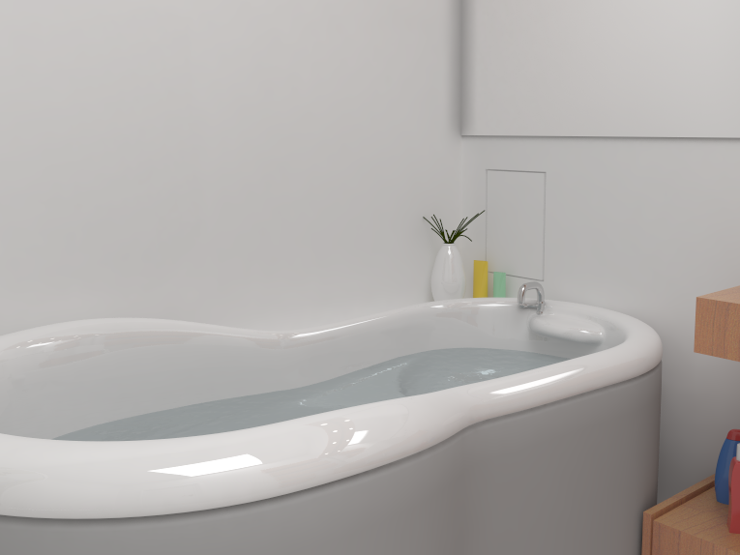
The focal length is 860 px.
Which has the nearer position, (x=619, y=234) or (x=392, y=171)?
(x=619, y=234)

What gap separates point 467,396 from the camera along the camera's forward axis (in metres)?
1.65

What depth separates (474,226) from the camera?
281 cm

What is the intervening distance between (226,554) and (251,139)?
1.34 meters

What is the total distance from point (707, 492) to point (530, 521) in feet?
2.03

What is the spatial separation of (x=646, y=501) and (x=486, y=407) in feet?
2.14

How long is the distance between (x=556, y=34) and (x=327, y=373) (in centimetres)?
118

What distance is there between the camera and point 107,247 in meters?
2.06

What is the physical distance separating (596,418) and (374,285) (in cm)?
93

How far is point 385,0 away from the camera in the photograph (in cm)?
251

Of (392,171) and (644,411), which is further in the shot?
(392,171)

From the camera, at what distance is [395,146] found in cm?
261

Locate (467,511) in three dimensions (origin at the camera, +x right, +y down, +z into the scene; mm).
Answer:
(185, 444, 1646)

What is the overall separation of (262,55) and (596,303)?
3.84ft

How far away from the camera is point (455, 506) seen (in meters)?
1.57

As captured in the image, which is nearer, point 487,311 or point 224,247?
point 224,247

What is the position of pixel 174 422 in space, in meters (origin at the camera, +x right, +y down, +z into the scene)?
(-0.44, 0.32, 1.93)

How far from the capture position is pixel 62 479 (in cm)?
113

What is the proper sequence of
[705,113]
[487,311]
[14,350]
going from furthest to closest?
[487,311] > [705,113] > [14,350]

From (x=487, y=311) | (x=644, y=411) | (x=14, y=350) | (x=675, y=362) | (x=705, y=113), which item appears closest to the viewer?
(x=14, y=350)

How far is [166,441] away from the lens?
3.92 feet

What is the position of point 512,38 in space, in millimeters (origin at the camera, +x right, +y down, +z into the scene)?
(432, -728, 2578)

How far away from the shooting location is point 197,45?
2.14 metres
